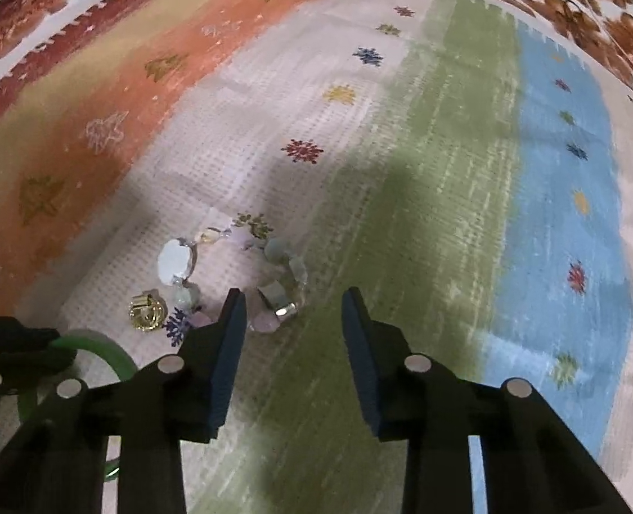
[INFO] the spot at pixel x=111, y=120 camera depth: 0.195 metres
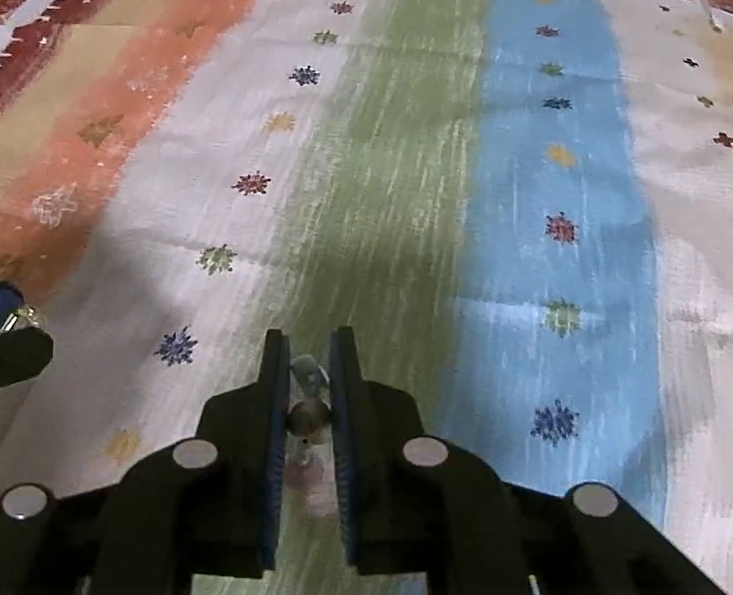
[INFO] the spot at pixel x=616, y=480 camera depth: 0.230 metres
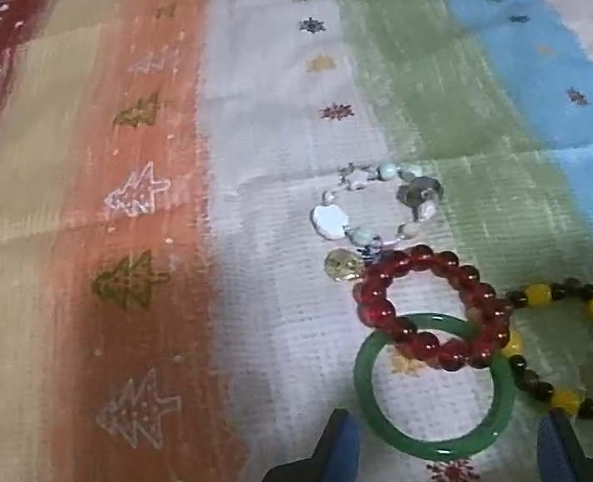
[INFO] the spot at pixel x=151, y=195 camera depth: 0.299 metres
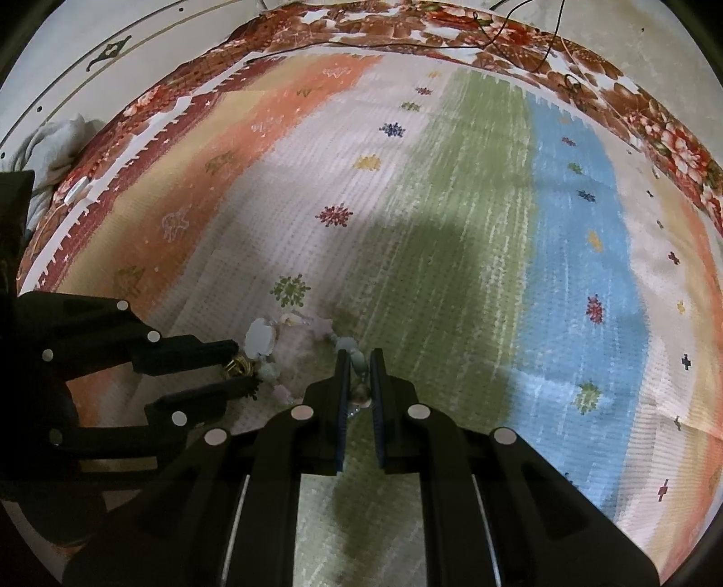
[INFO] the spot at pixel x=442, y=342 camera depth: 0.141 metres
